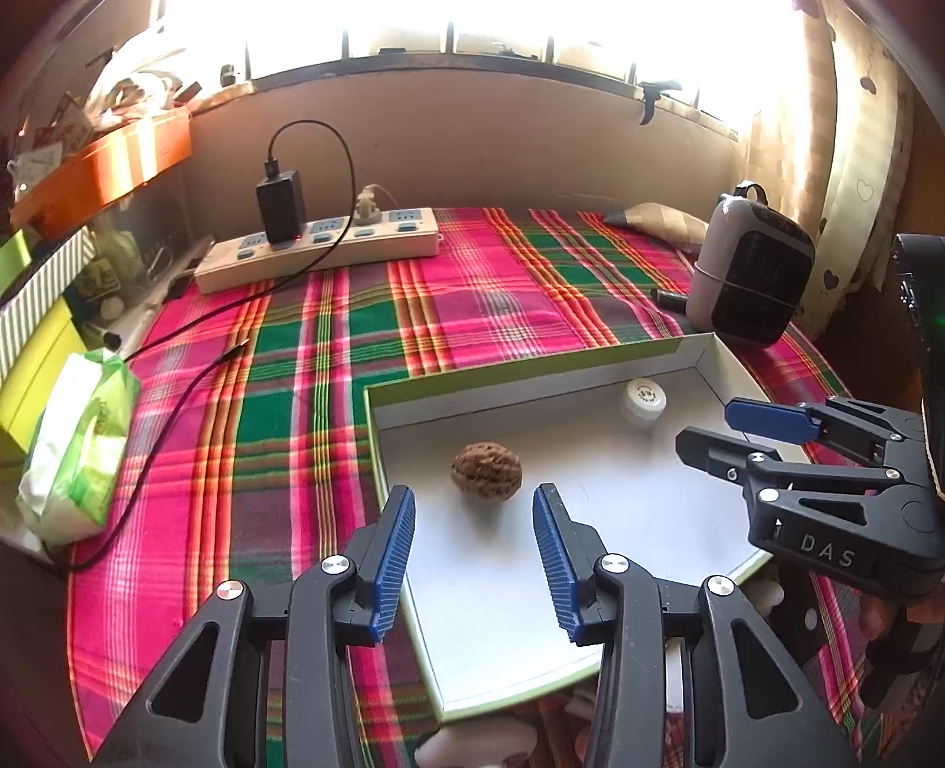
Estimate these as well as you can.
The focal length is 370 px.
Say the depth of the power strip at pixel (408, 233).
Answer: 31 cm
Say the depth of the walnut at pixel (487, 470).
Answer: 16 cm
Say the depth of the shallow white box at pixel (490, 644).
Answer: 13 cm
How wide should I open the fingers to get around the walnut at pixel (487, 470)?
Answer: 3 cm
